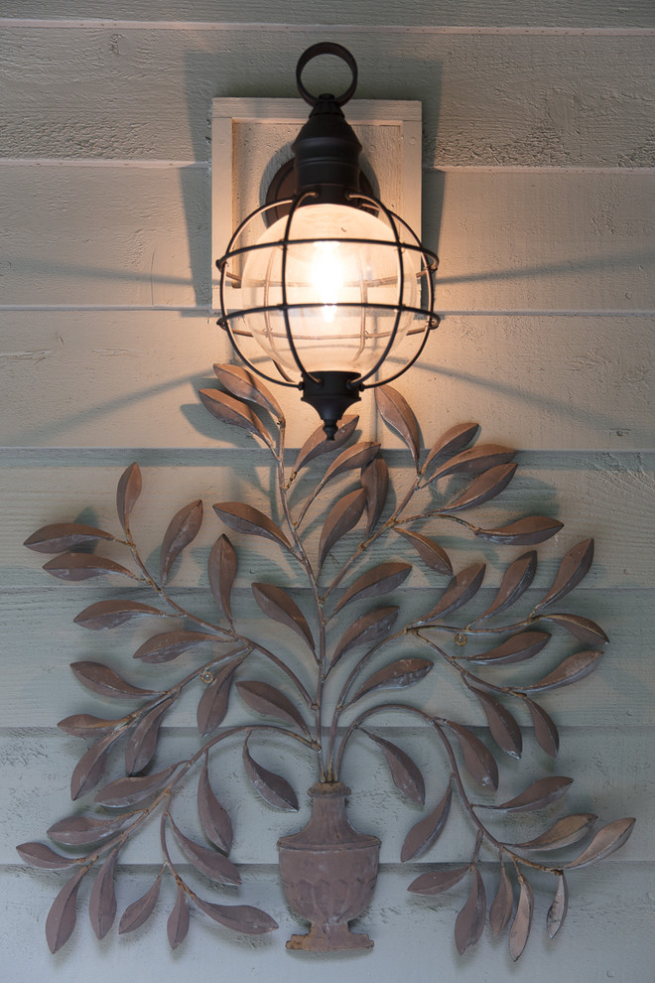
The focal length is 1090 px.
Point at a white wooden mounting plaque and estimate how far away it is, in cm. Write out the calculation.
Location: (271, 147)
Opposite edges: (211, 171), (420, 143)
Size in the image = sqrt((420 - 211)^2 + (171 - 143)^2) = 211 px
Real size ≈ 25.0 cm
Depth = focal length * real size / size in the image = 1090 * 25.0 / 211 = 129.1 cm
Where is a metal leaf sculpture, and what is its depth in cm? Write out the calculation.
Location: (335, 678)
Opposite edges: (23, 857), (589, 539)
Size in the image = sqrt((589 - 23)^2 + (857 - 539)^2) = 649 px
Real size ≈ 77.0 cm
Depth = focal length * real size / size in the image = 1090 * 77.0 / 649 = 129.3 cm
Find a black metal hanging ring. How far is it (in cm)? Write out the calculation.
Location: (327, 51)
Opposite edges: (326, 41), (337, 104)
Size in the image = sqrt((337 - 326)^2 + (104 - 41)^2) = 64 px
Real size ≈ 7.0 cm
Depth = focal length * real size / size in the image = 1090 * 7.0 / 64 = 119.2 cm
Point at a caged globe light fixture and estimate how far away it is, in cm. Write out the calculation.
Location: (327, 268)
Opposite edges: (315, 45), (332, 438)
Size in the image = sqrt((332 - 315)^2 + (438 - 45)^2) = 393 px
Real size ≈ 41.2 cm
Depth = focal length * real size / size in the image = 1090 * 41.2 / 393 = 114.3 cm
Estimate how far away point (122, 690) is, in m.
1.282
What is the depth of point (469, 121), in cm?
132.8
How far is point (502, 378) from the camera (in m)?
1.328
